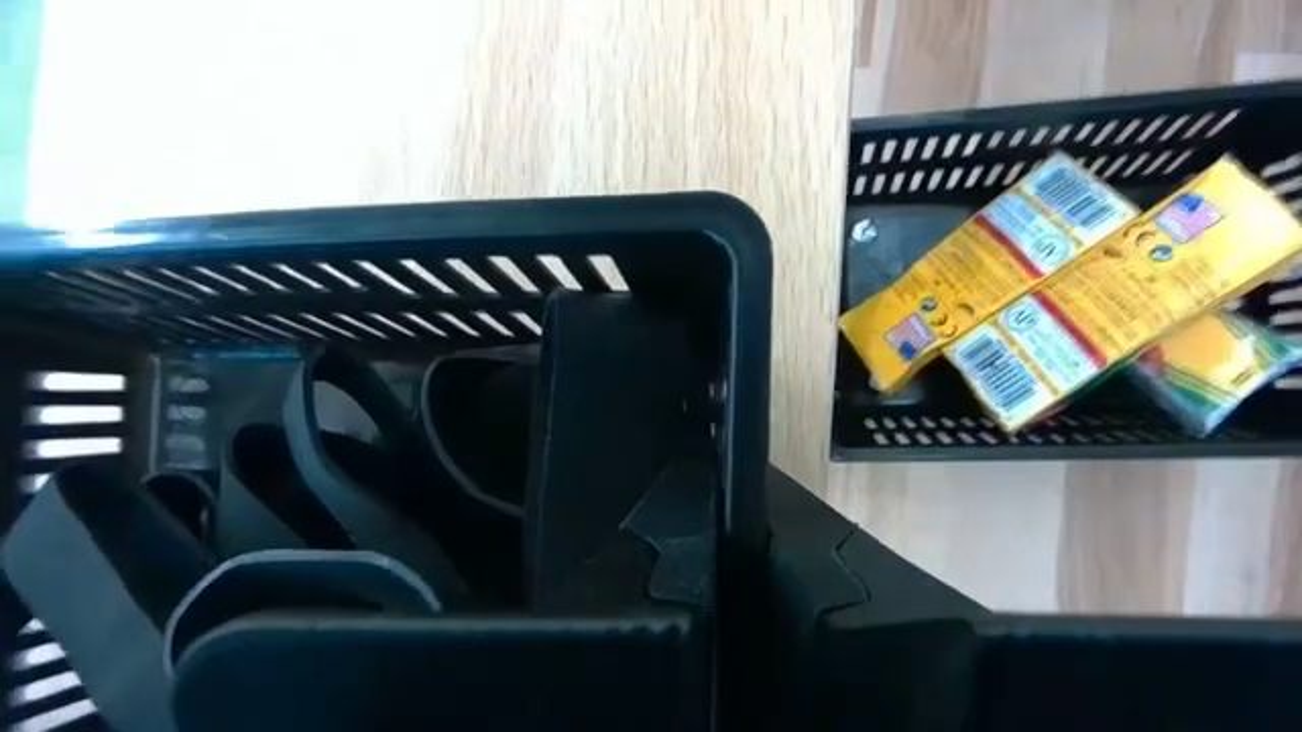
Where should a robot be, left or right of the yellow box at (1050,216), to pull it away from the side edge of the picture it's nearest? left
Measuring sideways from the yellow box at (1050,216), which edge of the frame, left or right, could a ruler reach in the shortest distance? right
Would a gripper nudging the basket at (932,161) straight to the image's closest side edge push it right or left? right
